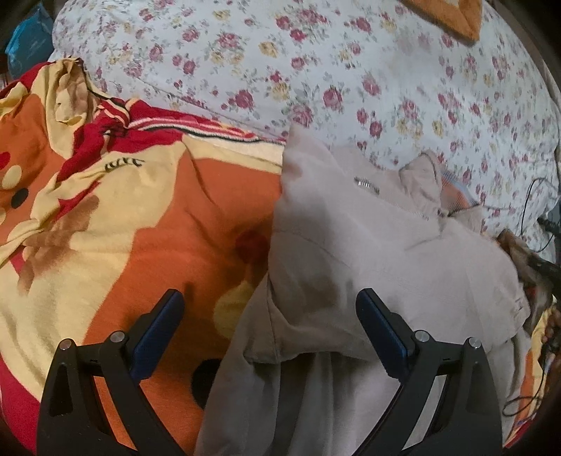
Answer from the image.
<question>Is the point at column 264, row 301 more remote from the camera than the point at column 151, row 96? Return a boolean.</question>
<answer>false</answer>
<question>Need depth of the white floral quilt at column 315, row 70 from the camera. (Unit: inches) Just the number.</question>
<answer>8.2</answer>
<question>Give me the depth of the point at column 244, row 166. (Unit: inches) Just the number.</question>
<answer>8.6</answer>
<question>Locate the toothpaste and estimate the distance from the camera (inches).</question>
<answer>no toothpaste in view</answer>
